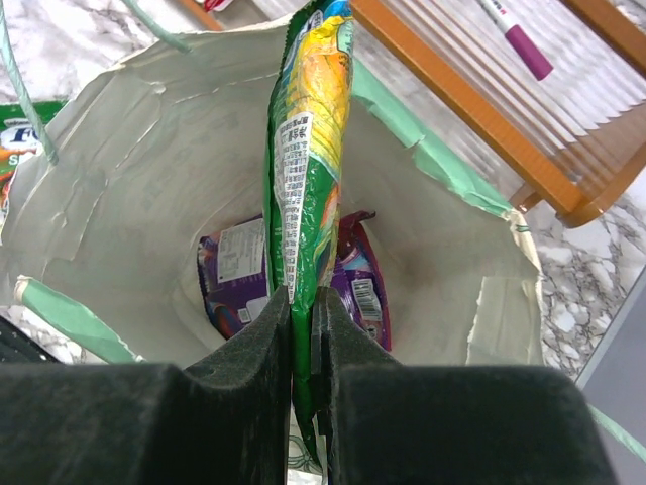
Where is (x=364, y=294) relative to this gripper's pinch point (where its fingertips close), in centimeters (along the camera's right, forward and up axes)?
(3.8, 15.7, -2.0)

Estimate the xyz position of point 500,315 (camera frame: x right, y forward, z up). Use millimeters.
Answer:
(85, 192, -35)

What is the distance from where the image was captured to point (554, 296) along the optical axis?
0.424 metres

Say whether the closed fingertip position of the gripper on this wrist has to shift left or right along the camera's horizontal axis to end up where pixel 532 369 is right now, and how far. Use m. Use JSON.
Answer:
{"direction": "right", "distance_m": 0.025}

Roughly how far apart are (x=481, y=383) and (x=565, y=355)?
18.32 inches

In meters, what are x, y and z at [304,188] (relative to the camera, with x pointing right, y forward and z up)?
(-0.006, 0.120, 0.017)

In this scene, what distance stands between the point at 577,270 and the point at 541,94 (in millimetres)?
203

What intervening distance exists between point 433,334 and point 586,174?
181mm

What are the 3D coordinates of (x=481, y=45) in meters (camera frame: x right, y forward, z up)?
(0.181, 0.453, 0.228)

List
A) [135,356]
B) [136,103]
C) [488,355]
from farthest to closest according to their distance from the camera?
1. [488,355]
2. [136,103]
3. [135,356]

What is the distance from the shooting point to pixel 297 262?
0.119m

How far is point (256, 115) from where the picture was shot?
235 mm

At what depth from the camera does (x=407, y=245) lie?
338 millimetres

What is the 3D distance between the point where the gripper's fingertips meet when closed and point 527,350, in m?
0.104

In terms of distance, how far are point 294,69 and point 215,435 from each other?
0.117m

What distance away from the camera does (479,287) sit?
0.215m

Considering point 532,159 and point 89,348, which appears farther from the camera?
point 532,159

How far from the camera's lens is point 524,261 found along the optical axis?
175 mm

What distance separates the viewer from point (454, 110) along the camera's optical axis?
276 mm

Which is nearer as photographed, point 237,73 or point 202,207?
point 237,73

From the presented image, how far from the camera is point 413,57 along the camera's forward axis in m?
0.272

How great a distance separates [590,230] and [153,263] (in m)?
0.446

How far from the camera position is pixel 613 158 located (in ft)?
0.945

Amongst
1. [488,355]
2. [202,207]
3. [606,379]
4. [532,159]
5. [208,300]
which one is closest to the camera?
[488,355]

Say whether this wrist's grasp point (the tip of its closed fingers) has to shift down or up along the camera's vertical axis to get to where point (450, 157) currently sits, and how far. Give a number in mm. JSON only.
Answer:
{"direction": "up", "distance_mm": 57}

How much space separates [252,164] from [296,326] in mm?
227

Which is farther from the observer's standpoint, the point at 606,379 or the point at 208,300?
the point at 606,379
